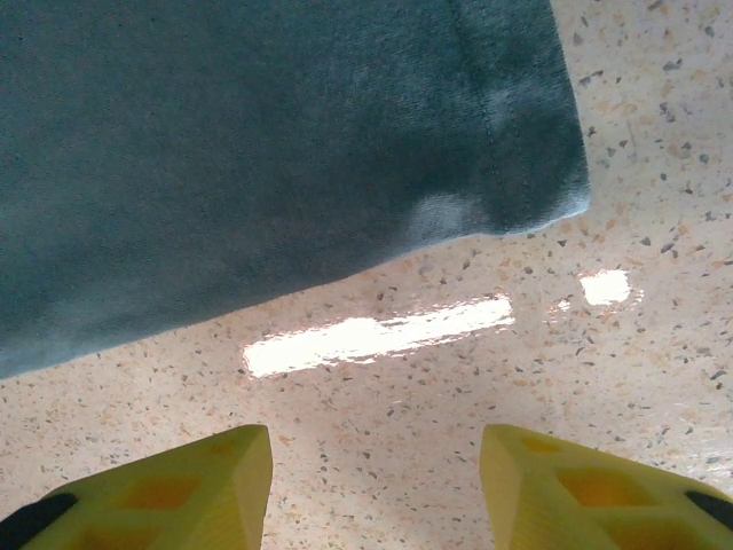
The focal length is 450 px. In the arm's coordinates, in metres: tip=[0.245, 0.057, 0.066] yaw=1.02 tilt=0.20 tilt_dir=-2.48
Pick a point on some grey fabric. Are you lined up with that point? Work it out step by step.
Grey fabric: at (214, 157)
Spot straight below the gripper: (407, 318)
Gap right in the image ≈ -0.060 m
Gap up in the image ≈ 0.050 m
Image right, in the arm's axes = (cos(yaw), sin(yaw)) = (cos(1.02), sin(1.02)) = (0.523, 0.852)
Image up, in the arm's axes = (-sin(yaw), cos(yaw)) = (-0.852, 0.523)
Move = gap right * image right + gap up * image up = -0.060 * (0.523, 0.852) + 0.050 * (-0.852, 0.523) = (-0.074, -0.025) m
Goal = tip + move = (0.245, 0.057) + (-0.074, -0.025) = (0.171, 0.032) m
Length of the move = sqrt((-0.074)^2 + (-0.025)^2) = 0.078 m
Lined up (within 0.02 m)? 0.078 >= 0.02, so no
